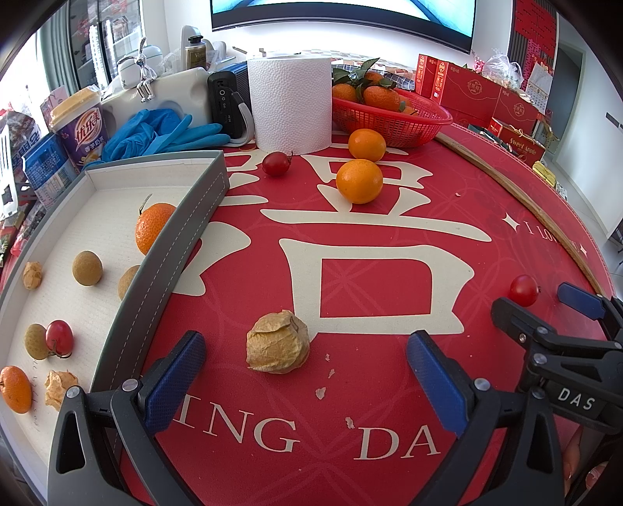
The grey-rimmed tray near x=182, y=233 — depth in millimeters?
130
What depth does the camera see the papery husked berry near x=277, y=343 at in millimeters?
91
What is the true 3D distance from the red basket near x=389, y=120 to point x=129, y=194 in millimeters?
271
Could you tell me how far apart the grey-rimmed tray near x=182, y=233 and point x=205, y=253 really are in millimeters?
22
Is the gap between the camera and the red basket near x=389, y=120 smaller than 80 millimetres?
nope
